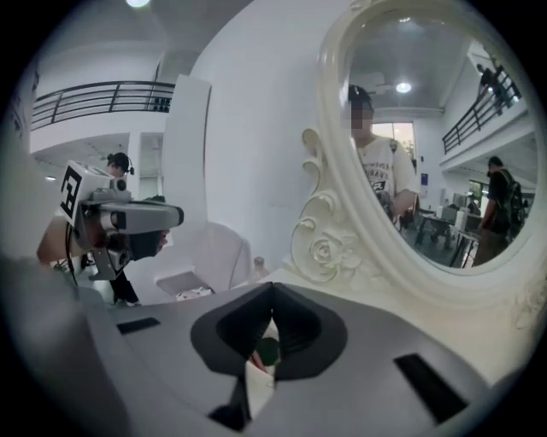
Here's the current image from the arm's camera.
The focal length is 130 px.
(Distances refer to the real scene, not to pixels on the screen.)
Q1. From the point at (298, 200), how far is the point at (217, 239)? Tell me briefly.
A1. Around 0.521 meters.

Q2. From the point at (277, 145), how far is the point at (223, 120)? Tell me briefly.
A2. Around 0.449 meters.

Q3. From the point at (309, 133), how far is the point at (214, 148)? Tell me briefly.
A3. Around 0.638 meters.

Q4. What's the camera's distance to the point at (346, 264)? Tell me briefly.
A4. About 0.213 meters from the camera.

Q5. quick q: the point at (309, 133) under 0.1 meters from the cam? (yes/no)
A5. no

